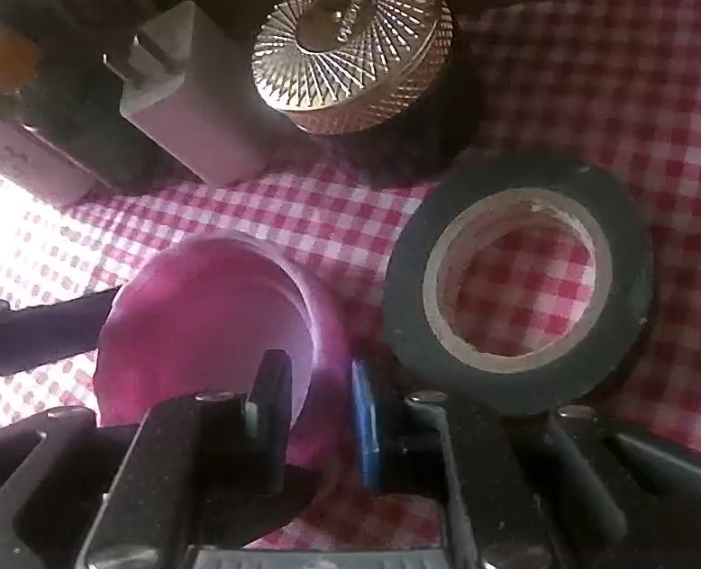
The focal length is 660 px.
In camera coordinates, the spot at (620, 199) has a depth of 14.2 cm.
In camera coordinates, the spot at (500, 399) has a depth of 14.0 cm.
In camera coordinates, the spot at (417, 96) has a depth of 16.1 cm.
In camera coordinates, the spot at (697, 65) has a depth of 15.6 cm.
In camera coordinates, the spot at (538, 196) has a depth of 15.4 cm.
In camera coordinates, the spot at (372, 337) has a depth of 16.8 cm.
